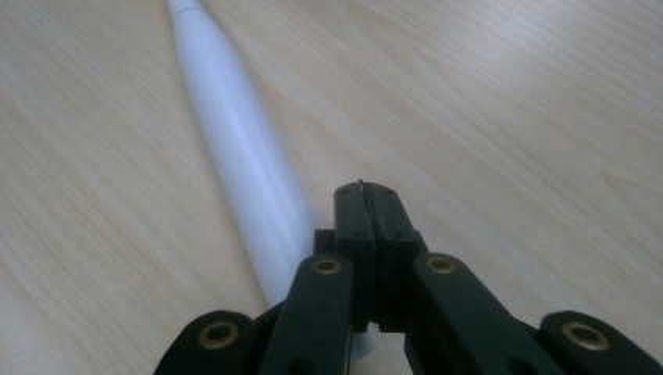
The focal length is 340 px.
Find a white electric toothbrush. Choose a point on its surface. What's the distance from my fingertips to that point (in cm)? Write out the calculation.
Where the fingertips would meet: pixel (357, 207), depth ≈ 11.2 cm
White electric toothbrush: pixel (243, 166), depth ≈ 11.9 cm
Ahead = object depth - fingertip depth = 11.9 - 11.2 = 0.7 cm
Right of the fingertips ≈ -4.0 cm
Down from the fingertips ≈ -1.4 cm
Distance = sqrt(ahead^2 + right^2 + down^2) = sqrt(0.7^2 + (-4.0)^2 + (-1.4)^2) = 4.3 cm
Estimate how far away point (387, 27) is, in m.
0.17
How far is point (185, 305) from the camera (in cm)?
11.6
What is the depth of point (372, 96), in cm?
15.4
